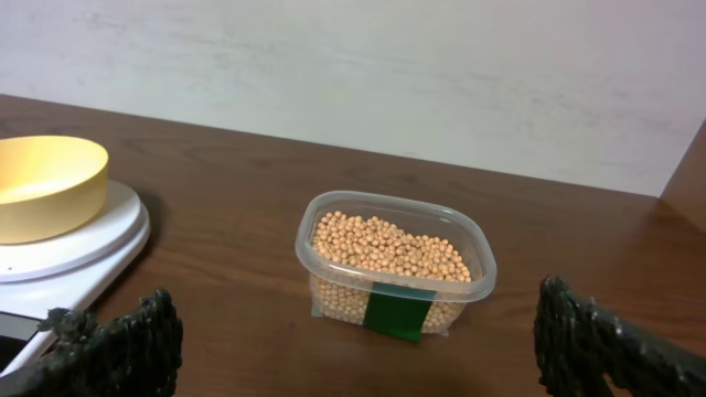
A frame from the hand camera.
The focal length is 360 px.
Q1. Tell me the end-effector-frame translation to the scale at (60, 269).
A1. 22.0 centimeters left, 9.0 centimeters down and 14.7 centimeters forward

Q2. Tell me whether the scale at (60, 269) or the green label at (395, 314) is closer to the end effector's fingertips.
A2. the green label

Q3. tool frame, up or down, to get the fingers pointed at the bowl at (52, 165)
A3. down

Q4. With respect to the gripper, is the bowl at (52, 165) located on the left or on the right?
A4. left

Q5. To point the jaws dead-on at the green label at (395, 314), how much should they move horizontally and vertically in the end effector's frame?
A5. 3.4 centimeters right and 12.7 centimeters down

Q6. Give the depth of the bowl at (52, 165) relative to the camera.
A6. roughly 33.0 centimeters

